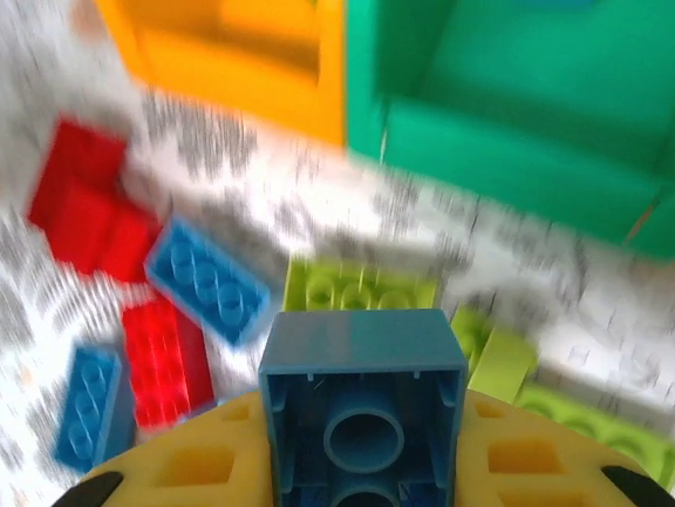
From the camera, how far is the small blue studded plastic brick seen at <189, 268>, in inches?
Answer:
8.6 inches.
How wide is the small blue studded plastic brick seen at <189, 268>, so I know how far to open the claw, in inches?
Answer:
1.3 inches.
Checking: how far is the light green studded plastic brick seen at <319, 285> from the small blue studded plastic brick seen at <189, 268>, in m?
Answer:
0.068 meters.
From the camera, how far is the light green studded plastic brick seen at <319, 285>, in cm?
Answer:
19.6 centimeters.
